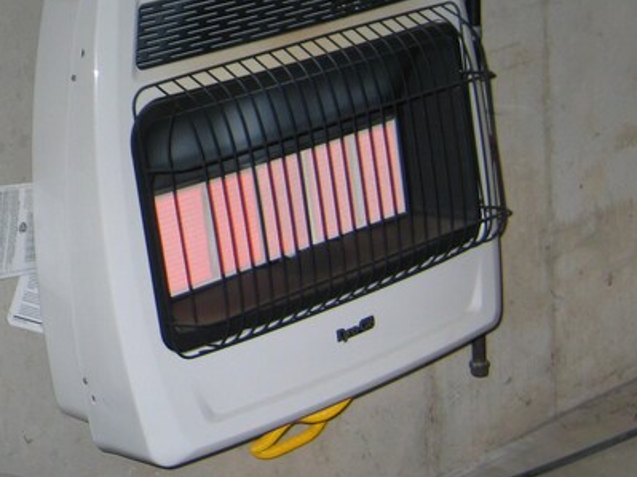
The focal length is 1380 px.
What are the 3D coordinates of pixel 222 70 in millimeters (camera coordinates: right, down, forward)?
(-114, -199, 1632)

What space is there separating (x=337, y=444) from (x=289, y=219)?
2.26 ft

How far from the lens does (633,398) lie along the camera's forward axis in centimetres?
281

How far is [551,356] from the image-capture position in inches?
106

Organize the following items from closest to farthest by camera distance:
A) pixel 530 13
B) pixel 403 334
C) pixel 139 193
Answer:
pixel 139 193 → pixel 403 334 → pixel 530 13

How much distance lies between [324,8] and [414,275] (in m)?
0.38

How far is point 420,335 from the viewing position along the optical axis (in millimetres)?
1896

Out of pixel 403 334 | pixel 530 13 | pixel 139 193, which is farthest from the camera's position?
pixel 530 13

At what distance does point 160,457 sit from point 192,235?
267 mm

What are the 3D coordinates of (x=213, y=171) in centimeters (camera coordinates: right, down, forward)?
(-13, -8, 164)

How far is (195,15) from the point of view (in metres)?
1.59

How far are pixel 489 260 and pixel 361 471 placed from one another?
53 cm

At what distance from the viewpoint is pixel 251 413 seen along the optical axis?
5.56 feet

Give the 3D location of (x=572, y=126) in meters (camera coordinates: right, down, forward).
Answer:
(0.48, -0.21, 2.61)

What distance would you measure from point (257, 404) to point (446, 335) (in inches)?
13.5

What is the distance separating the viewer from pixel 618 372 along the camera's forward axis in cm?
285

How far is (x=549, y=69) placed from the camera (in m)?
2.54

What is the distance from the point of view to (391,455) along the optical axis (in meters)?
2.39

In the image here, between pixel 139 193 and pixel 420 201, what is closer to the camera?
pixel 139 193

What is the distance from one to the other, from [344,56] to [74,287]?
443mm

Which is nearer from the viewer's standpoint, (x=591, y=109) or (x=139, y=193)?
(x=139, y=193)

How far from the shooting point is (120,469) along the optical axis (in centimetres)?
195

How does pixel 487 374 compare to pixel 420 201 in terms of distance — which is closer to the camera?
pixel 420 201
